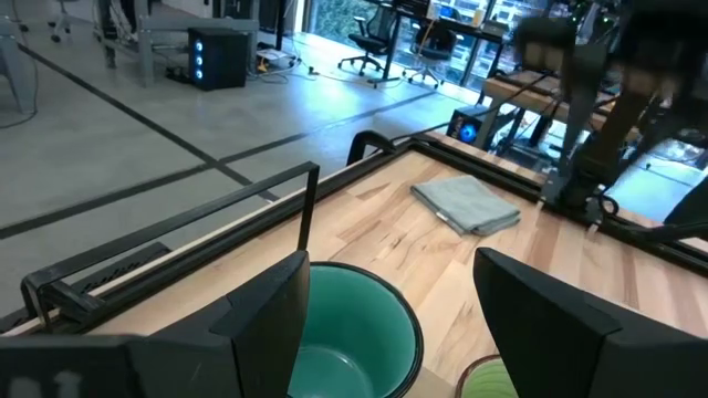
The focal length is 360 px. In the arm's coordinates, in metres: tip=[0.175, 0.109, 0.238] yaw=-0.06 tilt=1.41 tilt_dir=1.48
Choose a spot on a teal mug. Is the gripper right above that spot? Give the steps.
Teal mug: pixel (354, 331)
Going straight down, the gripper lands: below the picture
Offset right in the picture ≈ 0.019 m
Offset up in the picture ≈ 0.109 m
Picture right, in the arm's axes = (cos(yaw), sin(yaw)) = (cos(-0.06), sin(-0.06)) = (0.998, -0.060)
Picture up, in the arm's axes = (-sin(yaw), cos(yaw)) = (0.060, 0.998)
Move = offset right * picture right + offset up * picture up = 0.019 * (0.998, -0.060) + 0.109 * (0.060, 0.998) = (0.026, 0.108) m
Target = tip + move = (0.175, 0.109) + (0.026, 0.108) = (0.201, 0.217) m
Length of the move = sqrt(0.026^2 + 0.108^2) = 0.111 m
Lined up (within 0.02 m)? 0.111 >= 0.02, so no
